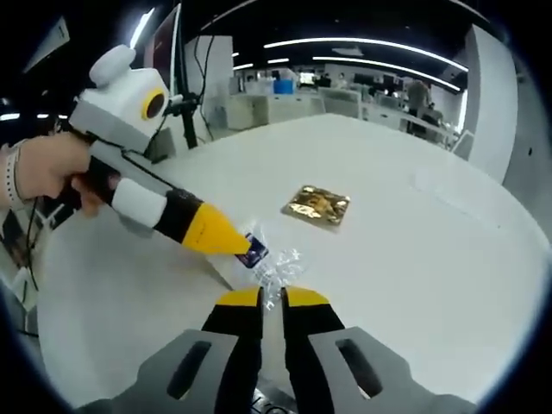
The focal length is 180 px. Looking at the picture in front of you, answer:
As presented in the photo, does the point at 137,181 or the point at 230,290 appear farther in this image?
the point at 230,290

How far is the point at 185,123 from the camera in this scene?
48.6cm

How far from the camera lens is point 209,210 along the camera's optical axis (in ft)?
0.365

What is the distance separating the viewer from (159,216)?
92mm

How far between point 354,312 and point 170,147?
78.29 inches

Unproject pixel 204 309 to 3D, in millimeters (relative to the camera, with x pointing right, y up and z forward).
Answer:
(-49, -73, 111)

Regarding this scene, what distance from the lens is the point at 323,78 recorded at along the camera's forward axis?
387.5 cm

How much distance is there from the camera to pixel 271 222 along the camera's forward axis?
0.610 ft

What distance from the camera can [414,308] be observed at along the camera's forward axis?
0.096 m

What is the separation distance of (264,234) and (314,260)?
54 mm

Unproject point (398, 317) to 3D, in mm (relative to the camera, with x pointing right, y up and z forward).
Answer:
(93, -82, 94)

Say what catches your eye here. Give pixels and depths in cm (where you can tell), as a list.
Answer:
- worktop (414, 250): 14.2 cm
- clear wrapper (274, 261)
- gold foil packet (316, 205): 20.2 cm

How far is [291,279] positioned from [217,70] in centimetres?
453.8

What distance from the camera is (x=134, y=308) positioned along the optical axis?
0.334ft

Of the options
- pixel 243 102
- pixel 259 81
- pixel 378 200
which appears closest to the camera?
pixel 378 200

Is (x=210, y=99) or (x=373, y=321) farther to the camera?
(x=210, y=99)

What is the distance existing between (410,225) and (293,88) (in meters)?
3.030

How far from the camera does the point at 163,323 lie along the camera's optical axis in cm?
9.7
